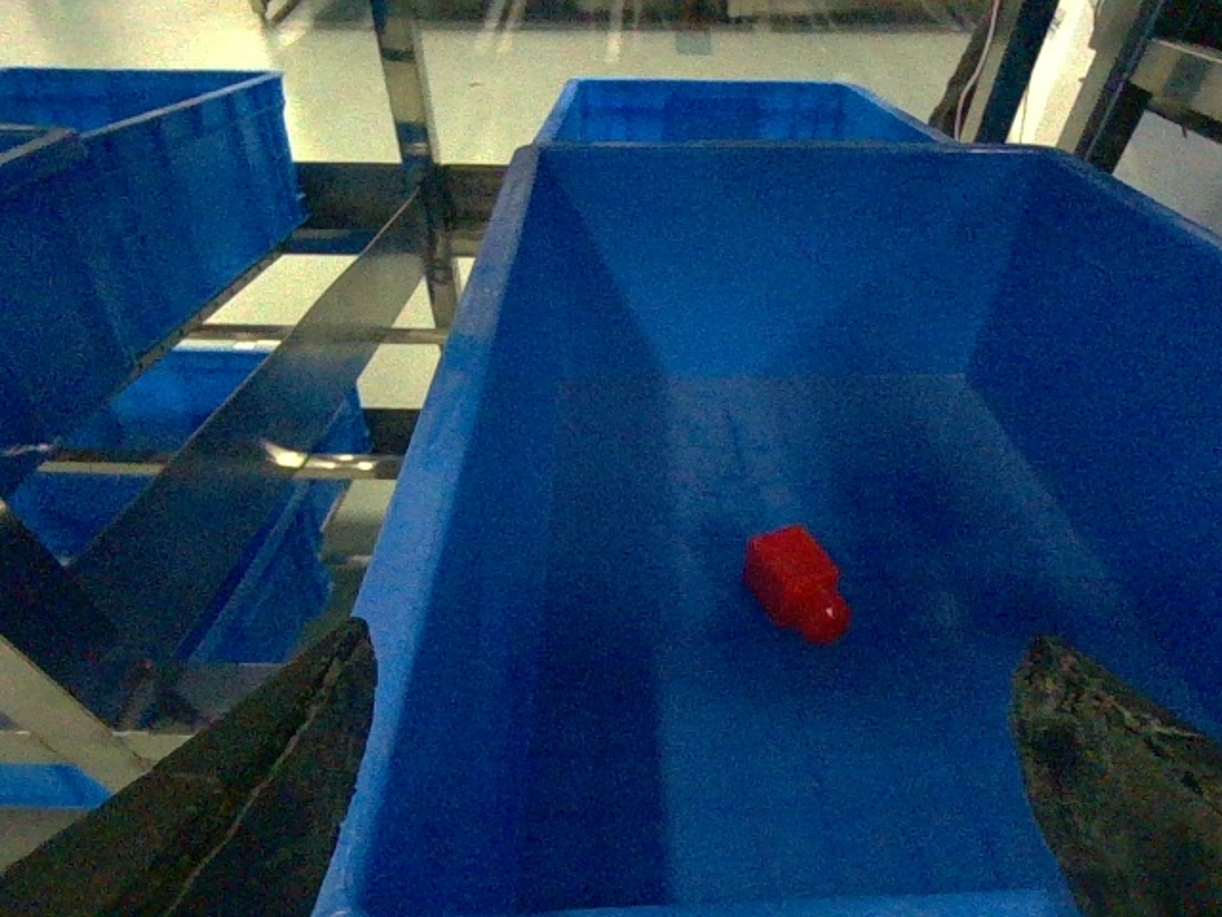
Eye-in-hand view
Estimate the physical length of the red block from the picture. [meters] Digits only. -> 0.062
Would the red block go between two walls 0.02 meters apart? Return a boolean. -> false
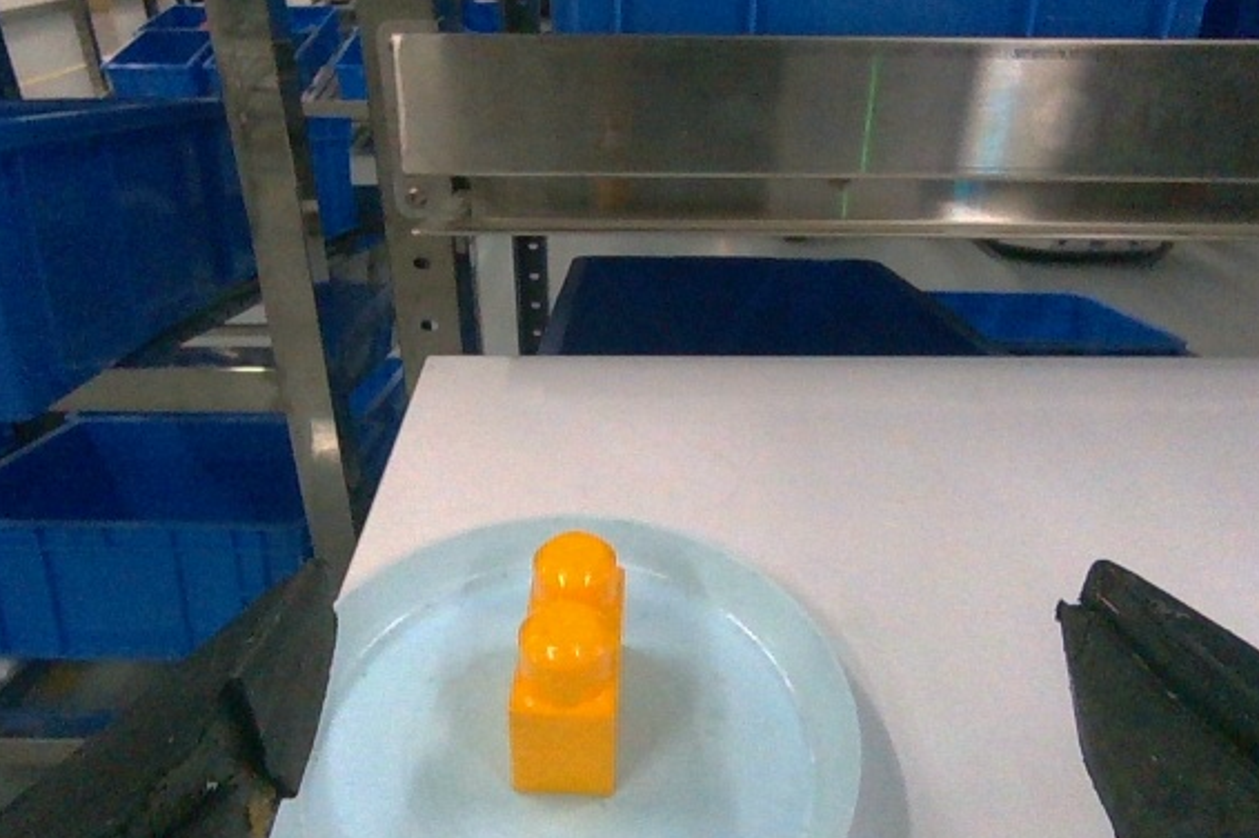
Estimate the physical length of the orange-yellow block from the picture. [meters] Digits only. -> 0.078
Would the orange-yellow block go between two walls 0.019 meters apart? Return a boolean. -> false
